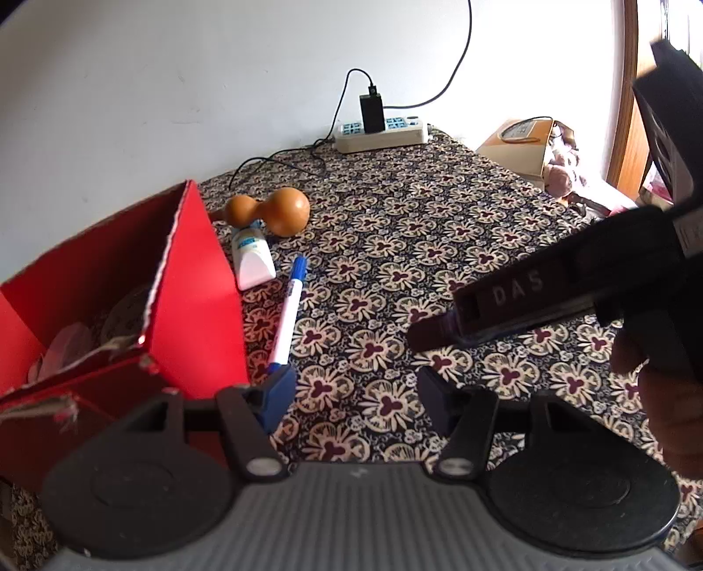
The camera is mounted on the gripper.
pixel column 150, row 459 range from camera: 53 mm
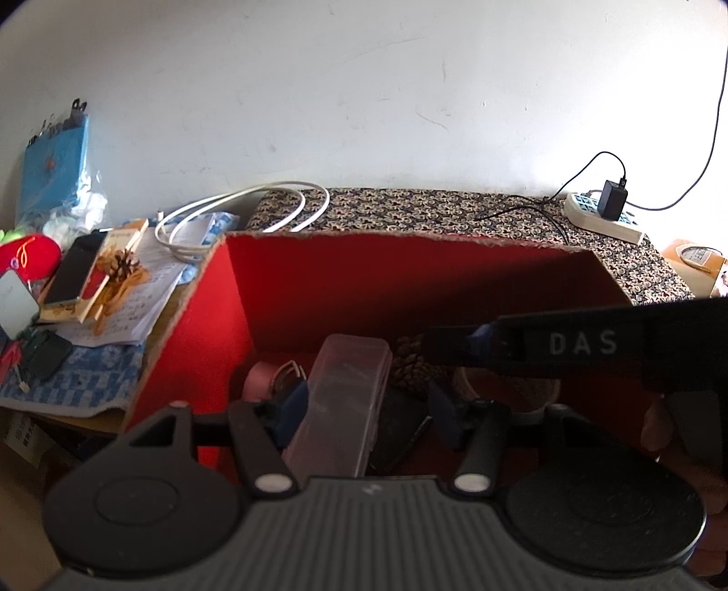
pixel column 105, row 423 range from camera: 241 mm
